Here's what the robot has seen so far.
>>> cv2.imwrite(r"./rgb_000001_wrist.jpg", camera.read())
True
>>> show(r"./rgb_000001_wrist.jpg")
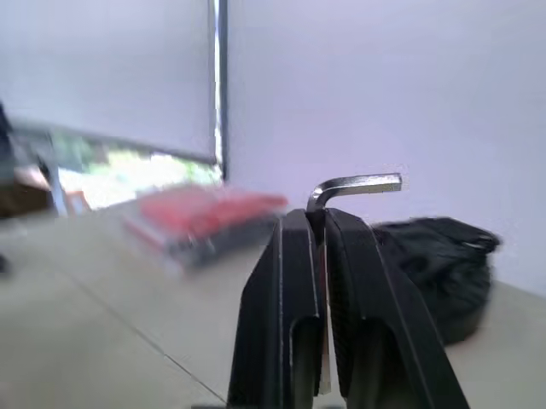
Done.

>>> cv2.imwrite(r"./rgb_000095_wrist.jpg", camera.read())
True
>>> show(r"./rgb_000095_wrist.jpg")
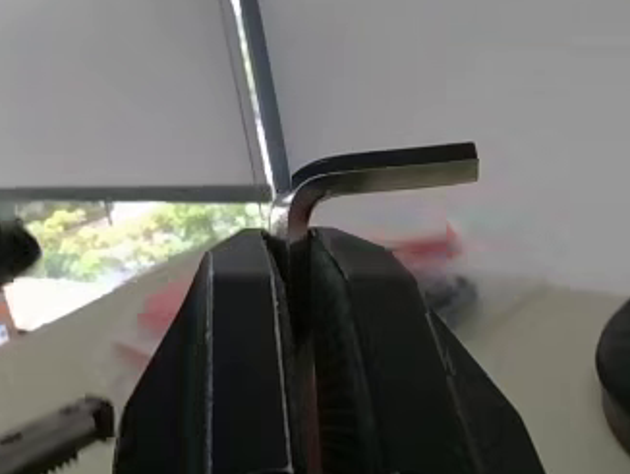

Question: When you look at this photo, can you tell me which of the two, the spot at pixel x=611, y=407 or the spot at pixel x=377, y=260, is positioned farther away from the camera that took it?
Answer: My answer is the spot at pixel x=611, y=407.

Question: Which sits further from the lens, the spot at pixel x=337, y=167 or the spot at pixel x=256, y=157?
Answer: The spot at pixel x=256, y=157 is deeper.

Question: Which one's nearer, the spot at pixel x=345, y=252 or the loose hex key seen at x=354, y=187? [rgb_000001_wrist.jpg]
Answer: The spot at pixel x=345, y=252 is in front.

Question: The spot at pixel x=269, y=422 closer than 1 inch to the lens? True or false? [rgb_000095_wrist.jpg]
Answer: False

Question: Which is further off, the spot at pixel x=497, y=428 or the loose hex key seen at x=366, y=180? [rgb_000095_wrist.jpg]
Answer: The loose hex key seen at x=366, y=180 sits farther back.

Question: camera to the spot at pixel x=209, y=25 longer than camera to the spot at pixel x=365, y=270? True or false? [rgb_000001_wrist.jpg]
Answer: True

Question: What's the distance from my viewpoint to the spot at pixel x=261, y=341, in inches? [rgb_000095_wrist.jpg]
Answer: I'd say 2.8 inches.

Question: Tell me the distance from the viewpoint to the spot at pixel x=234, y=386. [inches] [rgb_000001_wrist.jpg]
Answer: 2.2 inches or so.

